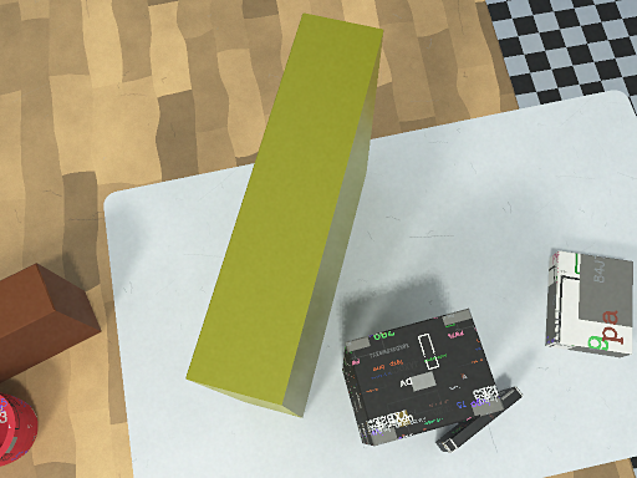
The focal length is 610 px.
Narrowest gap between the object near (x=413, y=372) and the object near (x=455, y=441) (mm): 5
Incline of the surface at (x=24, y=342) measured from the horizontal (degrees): 90
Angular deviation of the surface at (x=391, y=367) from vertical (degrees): 90
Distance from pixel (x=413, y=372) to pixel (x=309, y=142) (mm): 119
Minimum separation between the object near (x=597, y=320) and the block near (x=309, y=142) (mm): 143
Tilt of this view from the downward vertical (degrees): 18
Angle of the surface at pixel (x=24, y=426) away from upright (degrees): 2
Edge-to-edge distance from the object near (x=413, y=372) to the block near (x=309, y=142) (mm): 18
